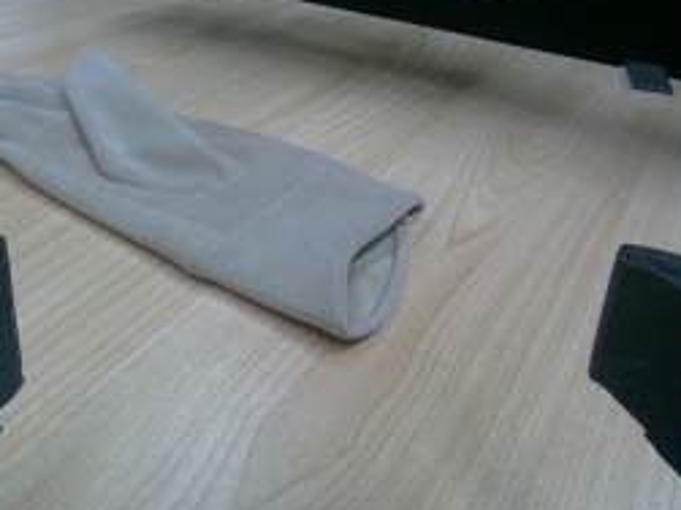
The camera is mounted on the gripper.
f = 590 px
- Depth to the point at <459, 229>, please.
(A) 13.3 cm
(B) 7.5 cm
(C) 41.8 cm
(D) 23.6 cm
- D
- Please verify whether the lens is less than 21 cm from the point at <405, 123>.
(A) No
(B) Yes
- A
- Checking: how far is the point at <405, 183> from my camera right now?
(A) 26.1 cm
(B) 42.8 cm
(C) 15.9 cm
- A
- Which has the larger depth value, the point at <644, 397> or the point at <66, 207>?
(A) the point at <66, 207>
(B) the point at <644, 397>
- A
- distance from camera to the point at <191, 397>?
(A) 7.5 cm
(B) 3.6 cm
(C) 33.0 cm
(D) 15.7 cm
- D
